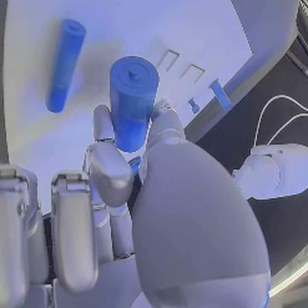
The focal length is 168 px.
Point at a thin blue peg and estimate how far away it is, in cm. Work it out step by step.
Location: (66, 64)
Opposite edges: (53, 111), (75, 21)
Span in the image = √((75 − 53)² + (111 − 21)²) = 93 px
Actual span ≈ 4.8 cm
Depth = focal length × actual span ÷ span in the image = 168 × 4.8 ÷ 93 = 8.7 cm
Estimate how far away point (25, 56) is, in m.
0.08
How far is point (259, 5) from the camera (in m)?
0.16
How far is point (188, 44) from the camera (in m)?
0.15
